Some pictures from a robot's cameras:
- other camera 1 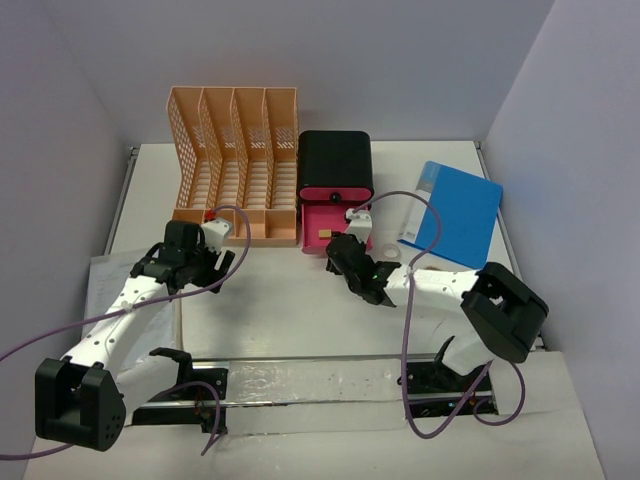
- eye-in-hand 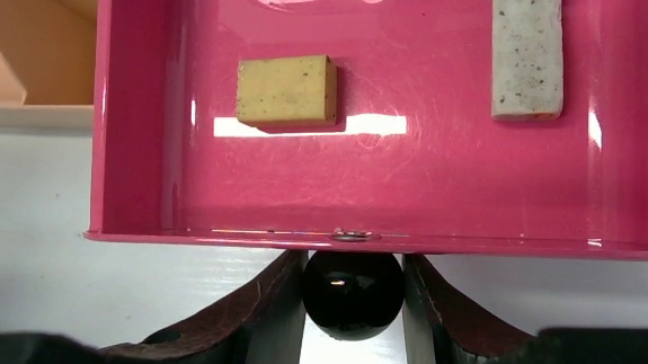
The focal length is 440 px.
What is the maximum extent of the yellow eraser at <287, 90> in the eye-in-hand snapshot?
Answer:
3.4 centimeters
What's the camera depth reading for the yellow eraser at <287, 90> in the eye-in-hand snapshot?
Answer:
14.7 centimeters
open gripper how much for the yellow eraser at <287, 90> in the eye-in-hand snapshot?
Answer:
2.2 centimeters
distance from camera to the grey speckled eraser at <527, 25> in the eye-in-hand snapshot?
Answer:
13.5 centimeters
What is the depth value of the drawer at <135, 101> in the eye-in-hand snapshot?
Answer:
15.2 centimeters
